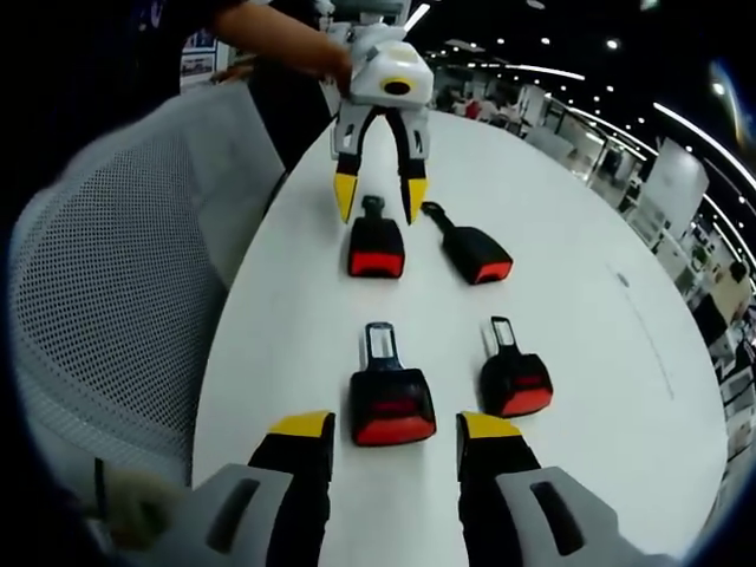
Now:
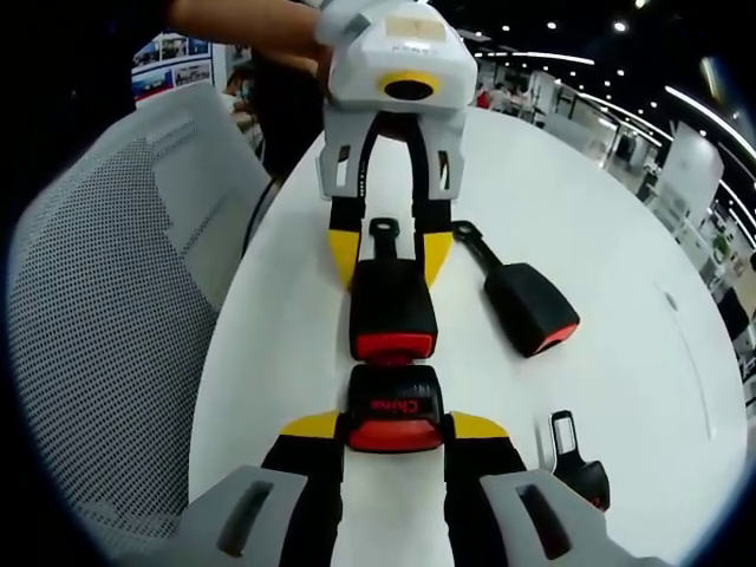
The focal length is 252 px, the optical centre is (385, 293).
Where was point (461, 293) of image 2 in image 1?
[426, 248]
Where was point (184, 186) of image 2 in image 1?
[221, 159]
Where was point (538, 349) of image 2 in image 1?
[478, 276]
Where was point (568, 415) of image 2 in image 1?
[506, 320]
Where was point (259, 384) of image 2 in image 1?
[280, 291]
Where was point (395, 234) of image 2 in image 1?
[380, 206]
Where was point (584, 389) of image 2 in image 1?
[523, 316]
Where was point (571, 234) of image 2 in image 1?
[523, 218]
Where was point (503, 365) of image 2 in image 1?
[454, 290]
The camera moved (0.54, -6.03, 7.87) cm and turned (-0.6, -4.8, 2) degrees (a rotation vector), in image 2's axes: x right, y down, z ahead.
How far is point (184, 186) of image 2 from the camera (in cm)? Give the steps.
Match in image 1: (221, 159)
Lens distortion: too large to triangulate
Depth by eye ≈ 17.4 cm
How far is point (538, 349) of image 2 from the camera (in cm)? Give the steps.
Match in image 1: (478, 276)
Lens distortion: too large to triangulate
Depth by eye ≈ 14.8 cm
